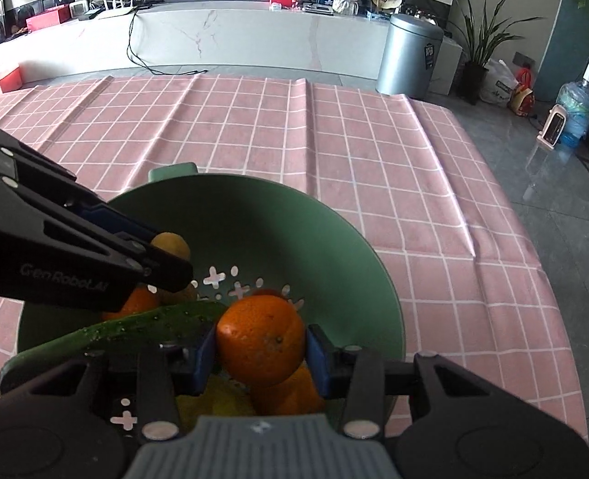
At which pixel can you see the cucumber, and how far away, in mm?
column 139, row 331, 141 mm
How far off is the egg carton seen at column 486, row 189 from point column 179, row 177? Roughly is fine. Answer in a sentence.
I can't tell, because I don't see any egg carton.
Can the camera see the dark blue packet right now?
no
